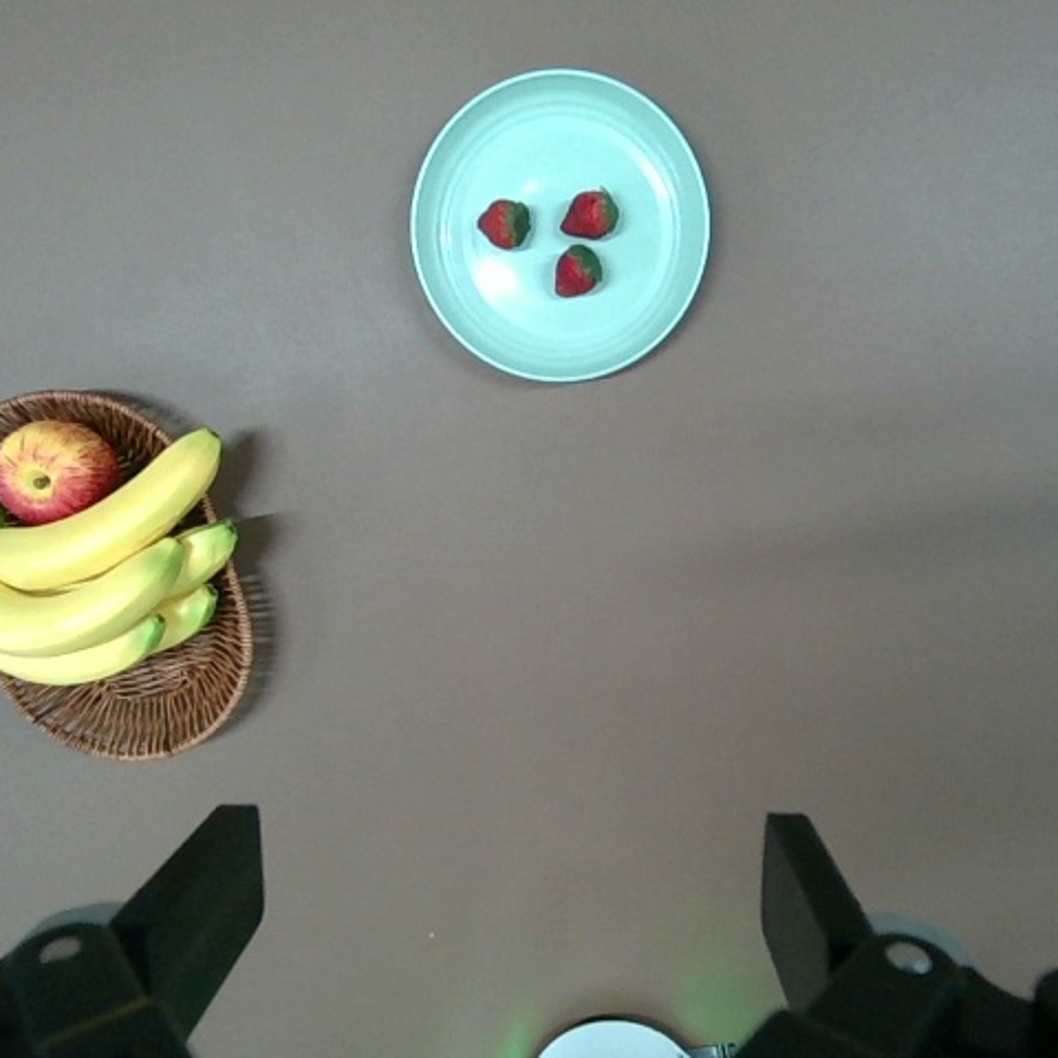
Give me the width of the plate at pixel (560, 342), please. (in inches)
7.9
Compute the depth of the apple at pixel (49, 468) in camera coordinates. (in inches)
21.9
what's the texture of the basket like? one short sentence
The basket has a woven, wicker-like texture.
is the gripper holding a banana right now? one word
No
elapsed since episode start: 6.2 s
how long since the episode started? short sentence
It's been 6.2 s since the episode started.
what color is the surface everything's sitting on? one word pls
Gray
